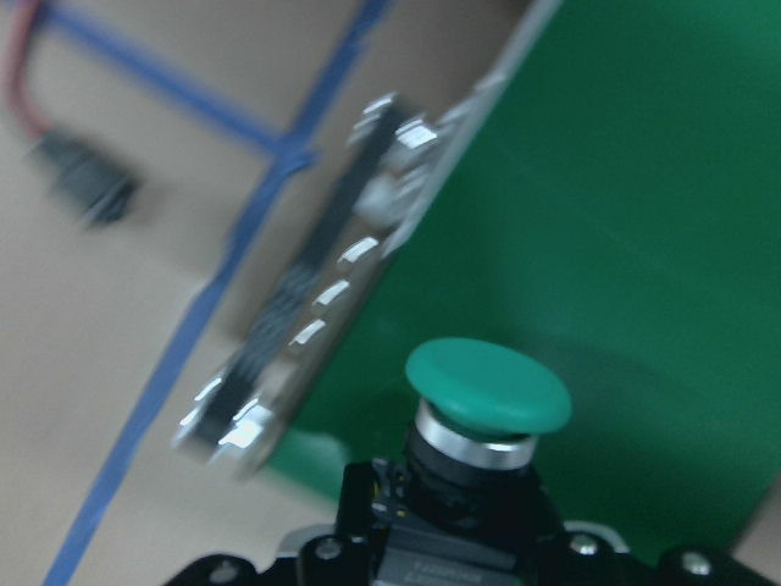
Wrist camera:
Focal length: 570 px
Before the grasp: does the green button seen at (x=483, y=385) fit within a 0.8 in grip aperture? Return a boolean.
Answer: false
